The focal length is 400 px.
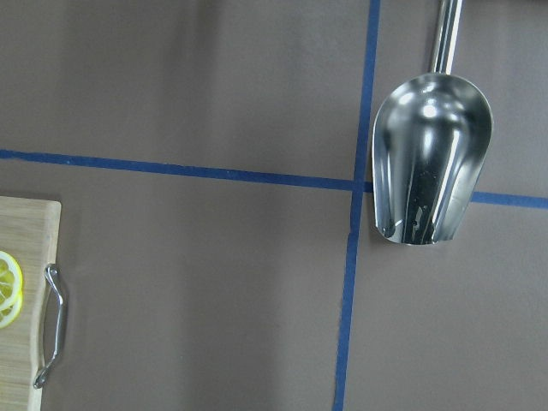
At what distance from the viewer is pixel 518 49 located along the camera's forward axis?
0.366 m

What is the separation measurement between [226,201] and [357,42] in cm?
19.8

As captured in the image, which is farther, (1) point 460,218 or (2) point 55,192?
(2) point 55,192

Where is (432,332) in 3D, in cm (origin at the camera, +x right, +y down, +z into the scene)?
(14.5, 11.8, 36.3)

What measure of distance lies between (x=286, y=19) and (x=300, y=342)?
0.311 metres

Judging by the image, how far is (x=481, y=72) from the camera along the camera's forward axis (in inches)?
14.50

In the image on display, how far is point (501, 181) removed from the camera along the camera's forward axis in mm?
364

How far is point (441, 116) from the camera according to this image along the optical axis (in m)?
0.333

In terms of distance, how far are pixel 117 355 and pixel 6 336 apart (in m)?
0.106

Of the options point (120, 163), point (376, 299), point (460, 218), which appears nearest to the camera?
point (460, 218)

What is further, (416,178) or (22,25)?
(22,25)

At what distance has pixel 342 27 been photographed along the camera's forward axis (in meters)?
0.381

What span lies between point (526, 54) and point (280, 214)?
0.272 m

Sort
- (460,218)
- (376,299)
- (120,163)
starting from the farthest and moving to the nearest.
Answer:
(120,163), (376,299), (460,218)

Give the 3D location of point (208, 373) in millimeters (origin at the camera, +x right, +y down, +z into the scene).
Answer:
(-64, 162, 378)

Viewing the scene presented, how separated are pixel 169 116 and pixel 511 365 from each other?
0.396 meters

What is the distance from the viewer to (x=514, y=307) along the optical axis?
1.176ft

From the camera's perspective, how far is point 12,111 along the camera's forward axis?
15.93 inches

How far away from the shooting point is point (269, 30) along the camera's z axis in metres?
0.387

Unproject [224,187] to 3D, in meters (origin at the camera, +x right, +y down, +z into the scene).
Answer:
(-0.049, -0.016, 0.384)

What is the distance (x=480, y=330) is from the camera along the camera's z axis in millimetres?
360

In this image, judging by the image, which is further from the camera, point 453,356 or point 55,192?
point 55,192

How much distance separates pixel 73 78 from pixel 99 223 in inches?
5.90
